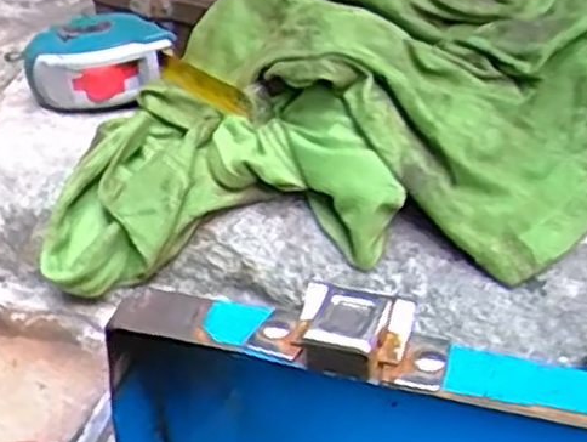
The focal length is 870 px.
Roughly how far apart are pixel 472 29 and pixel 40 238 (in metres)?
0.26

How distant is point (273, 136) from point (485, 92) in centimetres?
11.6

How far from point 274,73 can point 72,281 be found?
0.482ft

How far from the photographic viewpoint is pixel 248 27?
512 mm

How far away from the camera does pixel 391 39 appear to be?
18.04 inches

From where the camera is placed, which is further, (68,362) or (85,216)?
(85,216)

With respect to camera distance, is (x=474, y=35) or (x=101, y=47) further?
(x=101, y=47)

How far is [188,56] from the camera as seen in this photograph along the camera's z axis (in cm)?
52.5

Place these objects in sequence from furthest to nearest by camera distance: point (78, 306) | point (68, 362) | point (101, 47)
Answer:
point (101, 47) > point (78, 306) > point (68, 362)

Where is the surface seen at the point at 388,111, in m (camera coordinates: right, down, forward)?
(0.046, -0.053, 0.424)

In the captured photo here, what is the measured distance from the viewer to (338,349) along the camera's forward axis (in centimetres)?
14.9

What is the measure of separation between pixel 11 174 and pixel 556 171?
0.29 m

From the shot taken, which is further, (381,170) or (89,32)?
(89,32)

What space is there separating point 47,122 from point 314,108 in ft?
0.66

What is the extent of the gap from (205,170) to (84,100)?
0.14 meters

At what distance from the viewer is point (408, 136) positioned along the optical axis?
424mm

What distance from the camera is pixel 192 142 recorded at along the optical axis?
18.35 inches

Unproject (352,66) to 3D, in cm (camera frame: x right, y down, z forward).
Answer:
(2.8, -7.5, 42.5)

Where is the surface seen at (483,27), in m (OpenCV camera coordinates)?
(0.105, -0.108, 0.493)

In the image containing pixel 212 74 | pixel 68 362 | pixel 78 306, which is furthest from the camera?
pixel 212 74

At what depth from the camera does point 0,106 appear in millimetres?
576

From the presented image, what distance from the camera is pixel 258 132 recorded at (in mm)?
459

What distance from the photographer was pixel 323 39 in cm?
44.4
